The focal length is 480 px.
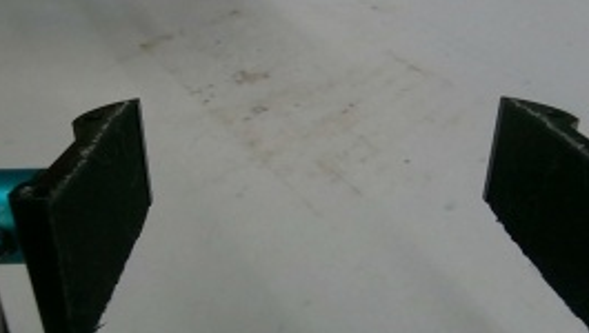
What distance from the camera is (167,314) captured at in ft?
0.59

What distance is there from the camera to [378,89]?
10.98 inches

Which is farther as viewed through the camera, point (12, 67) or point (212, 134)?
point (12, 67)

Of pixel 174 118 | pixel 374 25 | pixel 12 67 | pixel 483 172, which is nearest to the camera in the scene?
pixel 483 172

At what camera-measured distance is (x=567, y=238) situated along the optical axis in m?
0.09

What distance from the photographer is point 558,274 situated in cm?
9.1

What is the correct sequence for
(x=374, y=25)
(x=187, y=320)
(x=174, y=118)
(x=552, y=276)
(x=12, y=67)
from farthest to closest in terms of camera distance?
(x=374, y=25), (x=12, y=67), (x=174, y=118), (x=187, y=320), (x=552, y=276)

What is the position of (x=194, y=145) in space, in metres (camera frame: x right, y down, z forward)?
(-0.051, -0.011, 0.243)

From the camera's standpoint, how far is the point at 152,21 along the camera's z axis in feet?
1.07

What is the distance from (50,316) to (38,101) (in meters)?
0.22

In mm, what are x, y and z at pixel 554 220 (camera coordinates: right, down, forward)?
(49, 10, 92)

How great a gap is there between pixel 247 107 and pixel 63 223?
196 mm

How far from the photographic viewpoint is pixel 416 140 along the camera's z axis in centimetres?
25.0

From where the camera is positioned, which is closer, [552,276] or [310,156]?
[552,276]

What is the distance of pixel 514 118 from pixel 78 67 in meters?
0.26

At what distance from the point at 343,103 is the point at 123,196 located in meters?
0.19

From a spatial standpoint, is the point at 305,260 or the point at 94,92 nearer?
the point at 305,260

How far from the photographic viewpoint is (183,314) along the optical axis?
0.595 feet

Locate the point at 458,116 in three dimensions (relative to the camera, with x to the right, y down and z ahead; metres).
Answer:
(0.089, -0.027, 0.264)

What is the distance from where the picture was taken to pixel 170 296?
0.19 meters

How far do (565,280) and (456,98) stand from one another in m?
0.20

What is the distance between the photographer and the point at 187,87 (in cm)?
27.5
